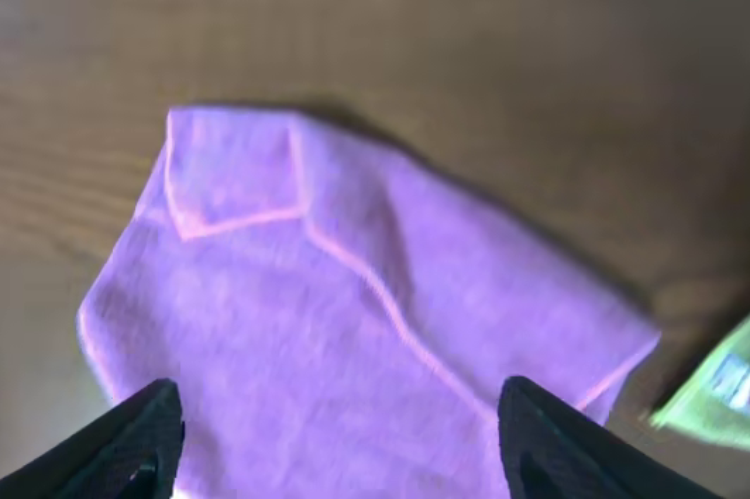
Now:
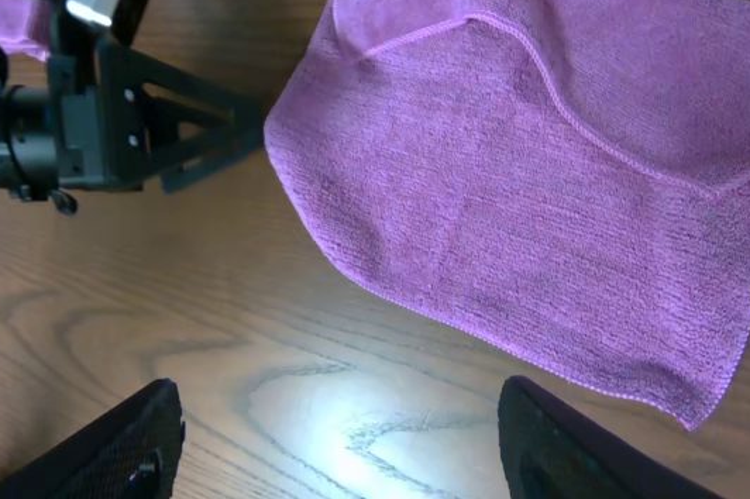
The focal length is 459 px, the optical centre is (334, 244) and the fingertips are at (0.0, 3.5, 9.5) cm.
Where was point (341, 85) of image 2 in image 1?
[174, 262]
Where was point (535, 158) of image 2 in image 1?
[378, 372]
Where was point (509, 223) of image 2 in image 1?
[355, 437]
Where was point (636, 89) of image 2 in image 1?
[469, 316]
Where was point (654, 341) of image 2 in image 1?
out of view
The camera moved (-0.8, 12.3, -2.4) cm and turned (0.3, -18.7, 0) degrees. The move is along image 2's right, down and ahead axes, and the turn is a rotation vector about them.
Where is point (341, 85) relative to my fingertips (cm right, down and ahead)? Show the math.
Same point in image 1: (174, 262)
Lens distortion: small
Corrected for the turn = (174, 262) rotated by (-0.3, 18.7, 0) degrees = (330, 263)
Parallax in y = 263 − 85 = 178 px
Pixels from centre = 263 − 244 = 19 px
Depth = (focal length × move down − pixels from centre × move ahead) ÷ parallax = (459 × 12.3 − 19 × (-2.4)) ÷ 178 = (5645.7 − (-45.6)) ÷ 178 = 5691.3 ÷ 178 = 32.0 cm
Right of the camera = (x − centre x) × depth ÷ focal length = (341 − 334) × 32.0 ÷ 459 = 0.5 cm
Down from the camera = (y − centre y) × depth ÷ focal length = (85 − 244) × 32.0 ÷ 459 = -11.1 cm
Offset = (right, down, depth) − fingertips = (0.5, -11.1, 32.0) − (0.0, 3.5, 9.5) = (0.5, -14.6, 22.5) cm
If I closed now, would that point be between the fingertips? no
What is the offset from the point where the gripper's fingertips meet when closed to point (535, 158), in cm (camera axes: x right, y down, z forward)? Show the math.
Same point in image 1: (378, 372)
Lens distortion: small
Corrected for the turn = (378, 372) rotated by (-0.3, 18.7, 0) degrees = (540, 386)
Parallax in y = 386 − 158 = 228 px
Pixels from centre = 386 − 244 = 142 px
Depth = (focal length × move down − pixels from centre × move ahead) ÷ parallax = (459 × 12.3 − 142 × (-2.4)) ÷ 228 = (5645.7 − (-340.8)) ÷ 228 = 5986.5 ÷ 228 = 26.3 cm
Right of the camera = (x − centre x) × depth ÷ focal length = (535 − 334) × 26.3 ÷ 459 = 11.5 cm
Down from the camera = (y − centre y) × depth ÷ focal length = (158 − 244) × 26.3 ÷ 459 = -4.9 cm
Offset = (right, down, depth) − fingertips = (11.5, -4.9, 26.3) − (0.0, 3.5, 9.5) = (11.5, -8.4, 16.8) cm
If I closed now, would that point be between the fingertips? no
